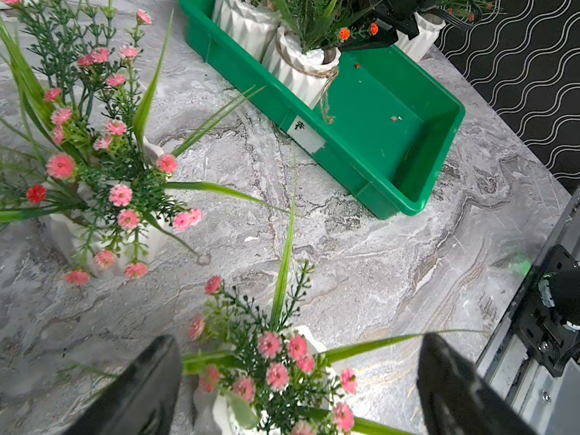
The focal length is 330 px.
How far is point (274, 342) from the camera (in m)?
0.149
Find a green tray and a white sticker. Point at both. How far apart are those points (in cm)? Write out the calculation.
Green tray: at (383, 155), depth ~ 48.6 cm
White sticker: at (300, 130), depth ~ 40.9 cm
Offset in the image plane ~ 12.3 cm
Depth offset = 48.6 - 40.9 = 7.7 cm
Distance = sqrt(offset in the image plane**2 + depth offset**2) = sqrt(12.3**2 + 7.7**2) = 14.5 cm
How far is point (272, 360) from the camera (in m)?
0.152
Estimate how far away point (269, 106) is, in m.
0.417
